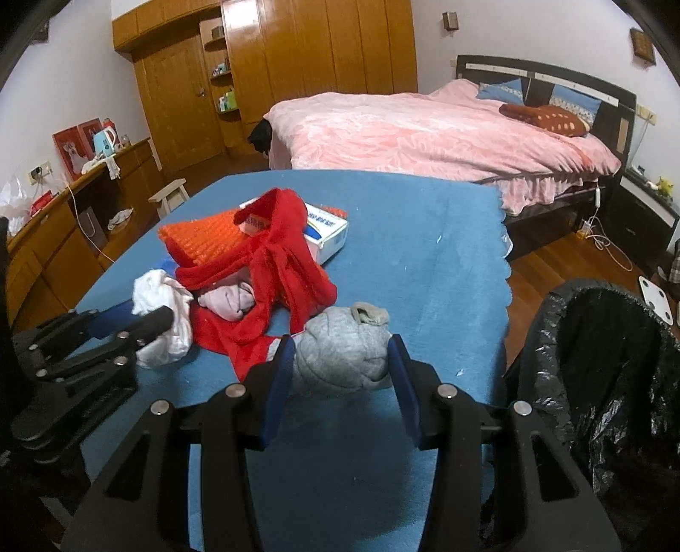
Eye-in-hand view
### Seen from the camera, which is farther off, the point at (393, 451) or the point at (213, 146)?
The point at (213, 146)

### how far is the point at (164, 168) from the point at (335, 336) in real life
3.97 m

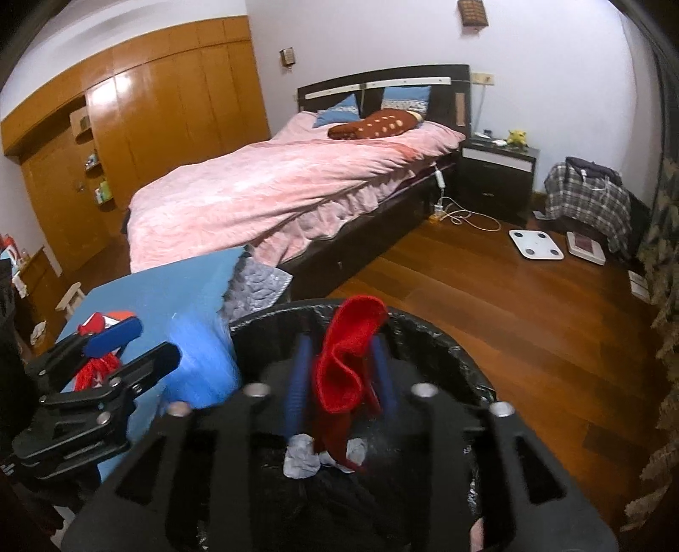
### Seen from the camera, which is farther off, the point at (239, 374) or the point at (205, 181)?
The point at (205, 181)

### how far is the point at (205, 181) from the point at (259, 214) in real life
0.59 m

